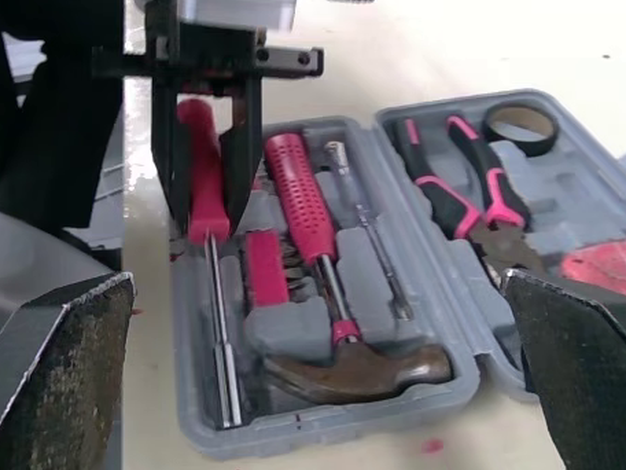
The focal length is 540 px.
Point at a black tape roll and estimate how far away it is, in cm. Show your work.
Position in the image: (522, 124)
Edge pixels: (488, 113), (555, 141)
Apparent size = sqrt((555 - 488)^2 + (141 - 113)^2) = 73 px
Actual size: about 4.2 cm
Depth = focal length * actual size / apparent size = 540 * 4.2 / 73 = 31.1 cm
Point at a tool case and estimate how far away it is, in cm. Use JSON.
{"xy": [586, 197], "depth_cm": 28.1}
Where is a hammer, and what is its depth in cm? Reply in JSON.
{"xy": [364, 375], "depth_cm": 21.7}
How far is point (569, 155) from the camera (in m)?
0.304
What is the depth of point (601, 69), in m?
0.382
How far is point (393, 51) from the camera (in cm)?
41.8
